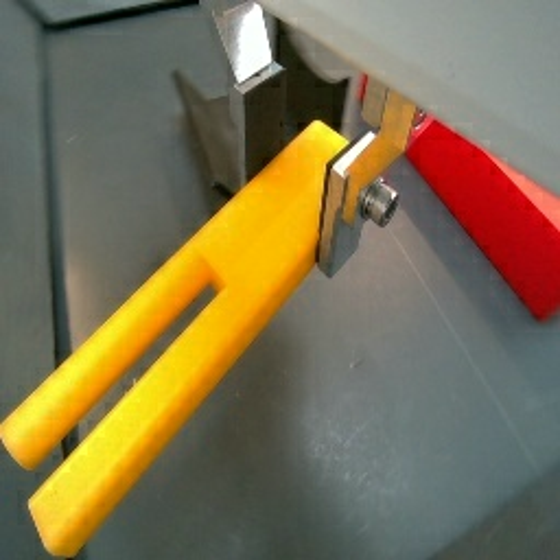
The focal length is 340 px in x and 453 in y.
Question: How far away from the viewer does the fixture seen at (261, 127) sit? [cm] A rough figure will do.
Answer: 14 centimetres.

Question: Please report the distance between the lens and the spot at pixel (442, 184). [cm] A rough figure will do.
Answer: 29 centimetres.

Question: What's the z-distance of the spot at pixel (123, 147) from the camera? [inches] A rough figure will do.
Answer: 12 inches.

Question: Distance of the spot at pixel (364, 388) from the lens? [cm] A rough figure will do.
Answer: 22 centimetres.

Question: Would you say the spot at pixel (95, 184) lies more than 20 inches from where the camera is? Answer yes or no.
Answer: No.

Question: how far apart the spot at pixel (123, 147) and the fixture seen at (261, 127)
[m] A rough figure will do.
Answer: 0.22 metres.

